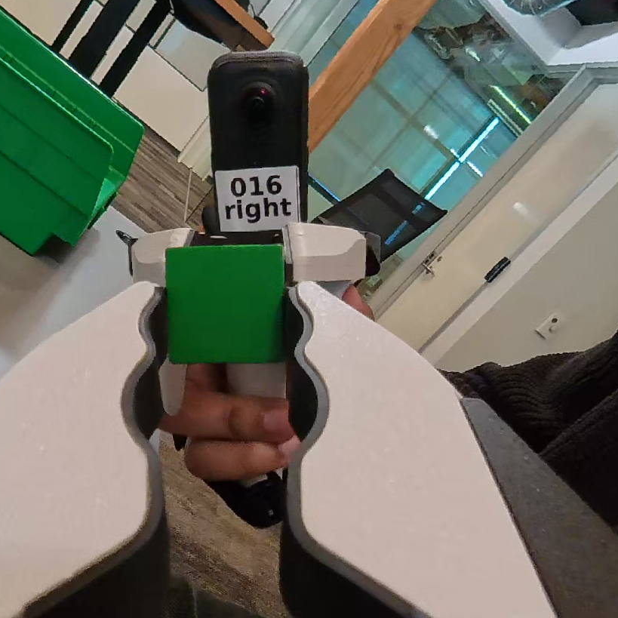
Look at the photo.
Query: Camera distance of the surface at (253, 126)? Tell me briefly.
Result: It's about 10.9 inches away.
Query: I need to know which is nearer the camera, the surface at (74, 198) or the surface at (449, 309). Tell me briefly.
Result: Looks like the surface at (74, 198).
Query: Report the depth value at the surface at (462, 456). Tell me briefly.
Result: Roughly 3.3 inches from the viewpoint.
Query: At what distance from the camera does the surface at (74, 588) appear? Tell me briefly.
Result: Depth: 2.4 inches.
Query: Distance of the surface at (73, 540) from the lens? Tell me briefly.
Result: 2.6 inches, roughly.
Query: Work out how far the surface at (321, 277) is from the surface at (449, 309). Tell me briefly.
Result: I'd say 140.3 inches.
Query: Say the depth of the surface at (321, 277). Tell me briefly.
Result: 6.3 inches from the camera.
